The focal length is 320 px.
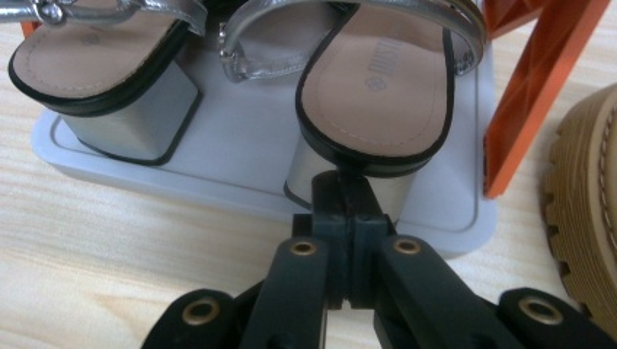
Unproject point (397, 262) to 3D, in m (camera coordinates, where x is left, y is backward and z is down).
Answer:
(-0.019, -0.066, 0.018)

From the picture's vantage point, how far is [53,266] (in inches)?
5.83

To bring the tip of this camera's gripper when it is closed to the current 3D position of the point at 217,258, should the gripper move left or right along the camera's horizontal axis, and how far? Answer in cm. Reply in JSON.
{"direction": "left", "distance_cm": 5.2}

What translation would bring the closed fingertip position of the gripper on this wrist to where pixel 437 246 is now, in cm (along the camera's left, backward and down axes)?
(-5.0, -3.1, 2.6)

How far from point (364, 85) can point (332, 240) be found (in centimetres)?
4.8

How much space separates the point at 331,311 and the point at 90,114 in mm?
126

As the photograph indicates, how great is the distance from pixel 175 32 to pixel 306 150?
0.09m

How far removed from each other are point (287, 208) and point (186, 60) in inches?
4.39

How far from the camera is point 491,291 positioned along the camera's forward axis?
0.15m

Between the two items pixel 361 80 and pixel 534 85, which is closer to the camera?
pixel 361 80

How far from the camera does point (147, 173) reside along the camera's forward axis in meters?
0.16

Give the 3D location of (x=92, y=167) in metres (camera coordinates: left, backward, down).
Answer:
(0.108, -0.157, -0.003)

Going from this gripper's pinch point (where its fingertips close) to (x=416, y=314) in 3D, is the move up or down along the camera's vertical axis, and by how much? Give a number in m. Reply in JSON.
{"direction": "down", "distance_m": 0.018}

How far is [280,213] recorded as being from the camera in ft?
0.49

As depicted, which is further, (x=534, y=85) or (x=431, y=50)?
(x=534, y=85)

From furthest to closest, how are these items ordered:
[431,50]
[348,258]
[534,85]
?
[534,85]
[431,50]
[348,258]

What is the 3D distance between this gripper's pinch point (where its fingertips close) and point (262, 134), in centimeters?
7.0

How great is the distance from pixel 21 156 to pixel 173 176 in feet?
0.30

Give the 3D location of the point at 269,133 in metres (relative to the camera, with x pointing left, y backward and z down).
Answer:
(0.020, -0.168, -0.022)

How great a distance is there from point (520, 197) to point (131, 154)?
200 mm

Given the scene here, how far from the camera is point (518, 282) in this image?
14.9 centimetres

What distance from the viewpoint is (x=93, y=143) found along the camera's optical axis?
15.3 cm

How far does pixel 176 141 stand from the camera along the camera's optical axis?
164 millimetres

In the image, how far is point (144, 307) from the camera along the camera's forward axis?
14.2 cm

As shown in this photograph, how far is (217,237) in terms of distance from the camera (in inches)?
6.11

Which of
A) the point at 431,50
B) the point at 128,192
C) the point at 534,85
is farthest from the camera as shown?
the point at 128,192

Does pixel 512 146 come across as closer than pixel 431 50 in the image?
No
